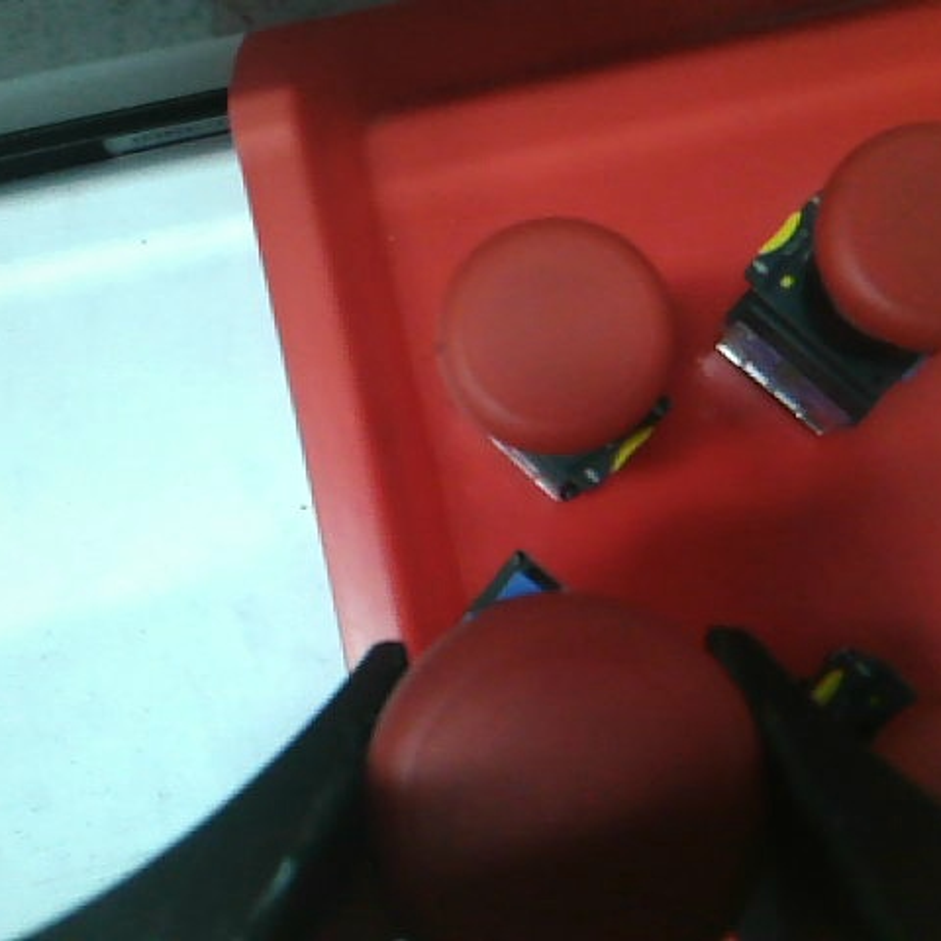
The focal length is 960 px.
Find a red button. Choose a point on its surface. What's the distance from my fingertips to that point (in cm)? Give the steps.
Where the fingertips would meet: pixel (575, 712), depth ≈ 11.7 cm
Red button: pixel (934, 234), depth ≈ 15.5 cm
Ahead = object depth − fingertip depth = 15.5 − 11.7 = 3.8 cm
Right of the fingertips ≈ 5.8 cm
Down from the fingertips ≈ -6.6 cm
Total distance = √(ahead² + right² + down²) = √(3.8² + 5.8² + (-6.6)²) = 9.6 cm
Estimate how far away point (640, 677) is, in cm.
8.4
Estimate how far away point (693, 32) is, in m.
0.233
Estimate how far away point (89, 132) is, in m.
0.232
